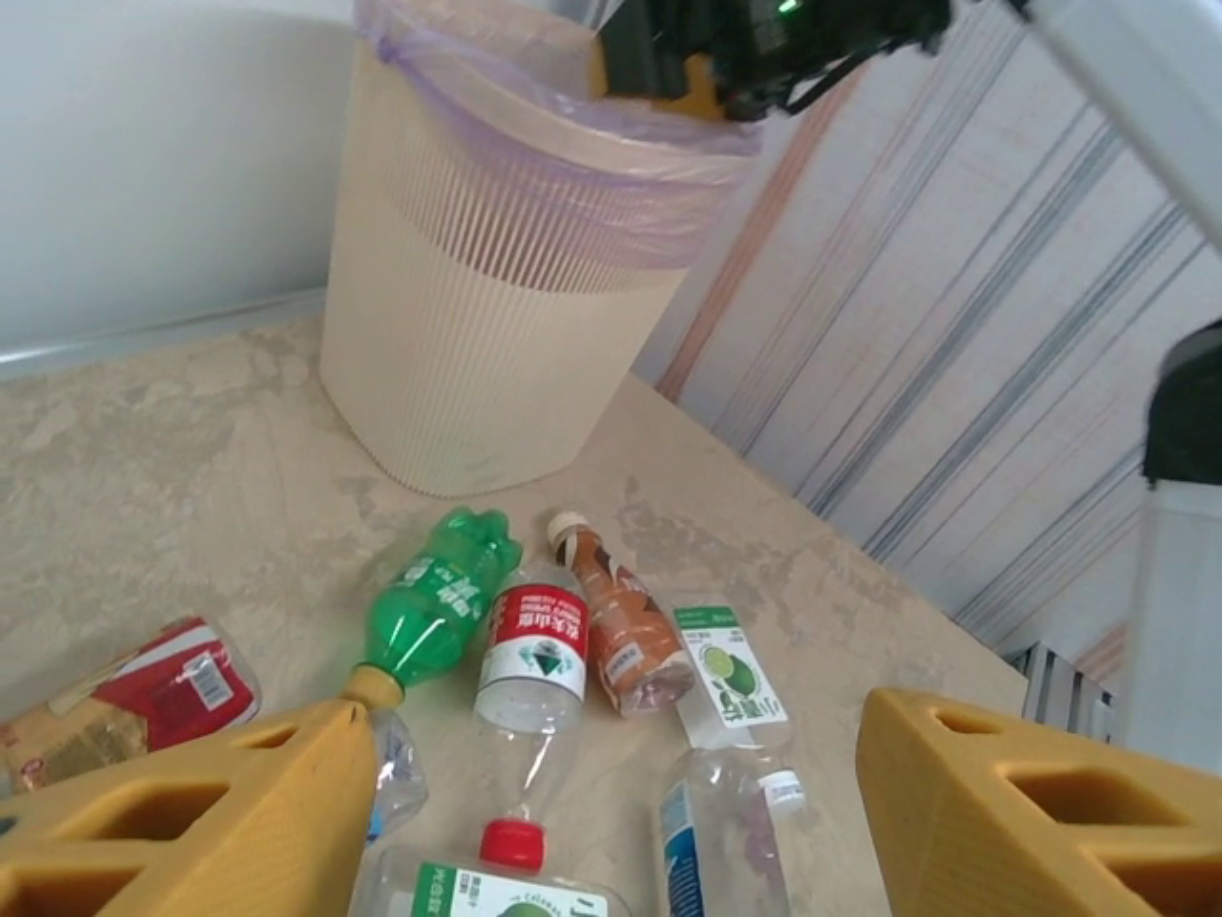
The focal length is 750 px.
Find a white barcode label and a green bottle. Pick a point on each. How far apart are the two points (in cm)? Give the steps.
White barcode label: pixel (201, 669), depth ~ 33.8 cm
Green bottle: pixel (426, 616), depth ~ 42.3 cm
Offset in the image plane ~ 8.4 cm
Depth offset = 42.3 - 33.8 = 8.5 cm
Total distance = sqrt(offset in the image plane**2 + depth offset**2) = sqrt(8.4**2 + 8.5**2) = 12.0 cm
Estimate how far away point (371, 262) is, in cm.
50.0
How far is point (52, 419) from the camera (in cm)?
49.0
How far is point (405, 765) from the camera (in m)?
0.35
